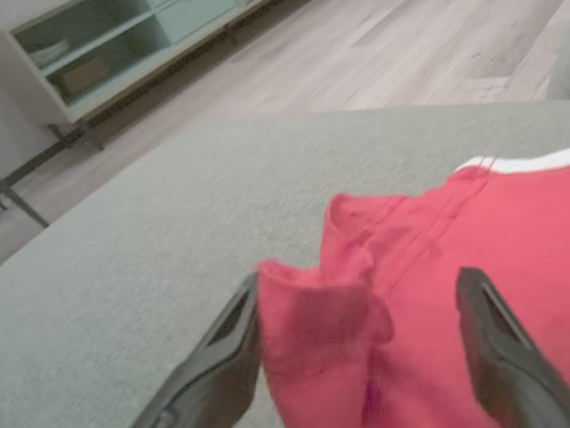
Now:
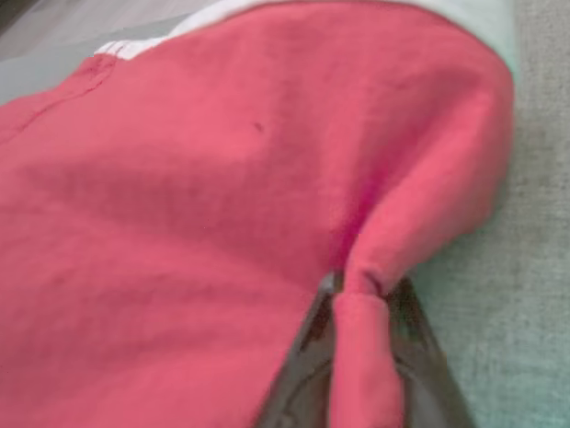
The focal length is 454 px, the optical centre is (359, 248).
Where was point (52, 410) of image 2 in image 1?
out of view
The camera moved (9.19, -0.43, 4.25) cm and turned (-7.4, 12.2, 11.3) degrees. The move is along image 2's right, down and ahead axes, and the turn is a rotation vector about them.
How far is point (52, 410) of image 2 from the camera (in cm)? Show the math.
Same point in image 1: out of view, so can't triangulate
Depth ≈ 8.0 cm
